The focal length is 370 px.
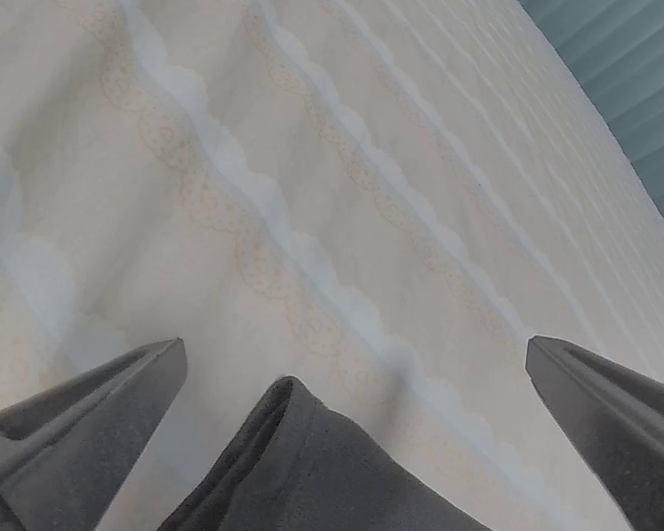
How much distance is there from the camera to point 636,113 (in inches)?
42.40

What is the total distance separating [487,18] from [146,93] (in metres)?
0.56

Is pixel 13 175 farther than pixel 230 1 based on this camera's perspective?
No

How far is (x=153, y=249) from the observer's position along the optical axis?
0.11m

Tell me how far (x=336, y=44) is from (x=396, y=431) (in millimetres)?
201

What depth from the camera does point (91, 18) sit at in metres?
0.11

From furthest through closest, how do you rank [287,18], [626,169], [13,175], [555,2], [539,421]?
[555,2] → [626,169] → [539,421] → [287,18] → [13,175]

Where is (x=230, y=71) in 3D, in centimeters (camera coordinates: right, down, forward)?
(-4.5, -8.1, 14.1)

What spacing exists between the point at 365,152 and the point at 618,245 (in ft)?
1.54

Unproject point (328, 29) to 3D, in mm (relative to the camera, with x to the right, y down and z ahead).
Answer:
(-4, -140, 192)

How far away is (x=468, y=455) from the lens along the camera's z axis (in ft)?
0.53

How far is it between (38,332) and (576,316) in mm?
328

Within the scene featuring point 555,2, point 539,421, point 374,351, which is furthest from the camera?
point 555,2

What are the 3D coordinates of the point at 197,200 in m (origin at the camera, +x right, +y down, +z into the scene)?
(-0.046, -0.021, 0.121)

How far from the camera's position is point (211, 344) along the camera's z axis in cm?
11.3

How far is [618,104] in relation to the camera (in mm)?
1094

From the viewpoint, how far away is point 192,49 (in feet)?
0.43

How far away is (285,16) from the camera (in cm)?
17.3

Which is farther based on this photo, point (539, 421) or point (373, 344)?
point (539, 421)

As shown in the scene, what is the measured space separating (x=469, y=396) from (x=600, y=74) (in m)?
1.49

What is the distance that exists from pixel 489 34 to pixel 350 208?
0.44 meters

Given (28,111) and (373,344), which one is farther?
(373,344)

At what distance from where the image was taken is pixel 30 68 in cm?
9.2
